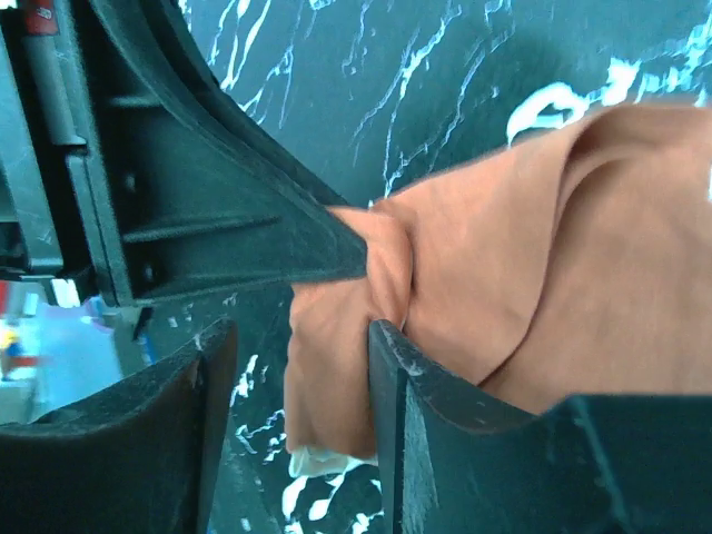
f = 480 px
[INFO] depth at point (83, 112): 4.8 in
[INFO] Euclidean point (643, 257)–point (83, 112): 5.6 in
[INFO] depth to point (46, 199): 5.0 in
[INFO] depth reading for point (643, 257): 4.5 in
[INFO] depth to point (583, 230): 4.9 in
[INFO] camera depth of point (454, 95): 6.2 in
[INFO] point (125, 100) camera distance: 5.0 in
